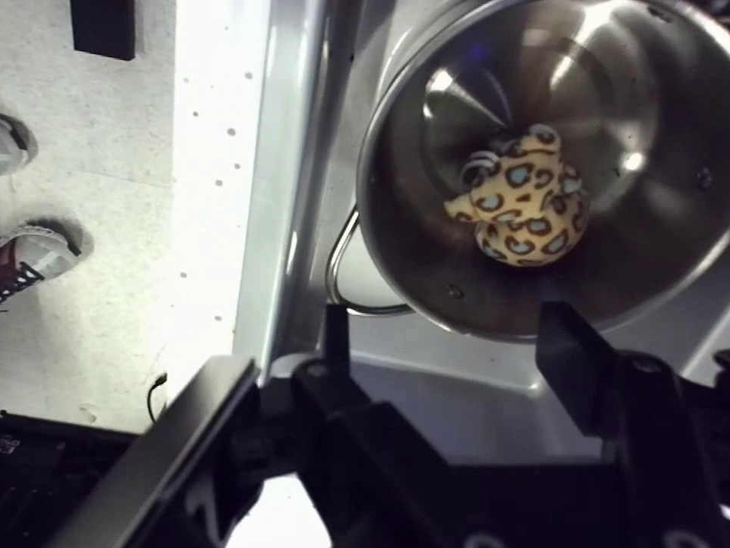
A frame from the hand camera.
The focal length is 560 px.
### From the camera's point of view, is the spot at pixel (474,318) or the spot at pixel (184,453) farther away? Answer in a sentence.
In terms of distance to the camera, between the spot at pixel (184,453) and the spot at pixel (474,318) the larger belongs to the spot at pixel (474,318).

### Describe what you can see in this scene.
A spotted toy animal sits inside a shiny metal pot, which rests in what looks like a grey sink or basin. Dark gripper parts fill the bottom of the view. On the left is a pale floor with part of someone's shoes showing.

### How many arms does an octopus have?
Eight

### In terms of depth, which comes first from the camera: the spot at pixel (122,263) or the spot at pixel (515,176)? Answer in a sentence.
Comparing the spot at pixel (122,263) with the spot at pixel (515,176), the nearer to the camera is the spot at pixel (515,176).

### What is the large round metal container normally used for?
Cooking food

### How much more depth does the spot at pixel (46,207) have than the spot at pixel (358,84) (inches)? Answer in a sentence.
The camera's distance to the spot at pixel (46,207) is greater than its distance to the spot at pixel (358,84) by 35.5 inches.

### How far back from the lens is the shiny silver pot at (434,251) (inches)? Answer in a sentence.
In camera coordinates, the shiny silver pot at (434,251) has a depth of 9.3 inches.

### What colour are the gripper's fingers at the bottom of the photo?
Black

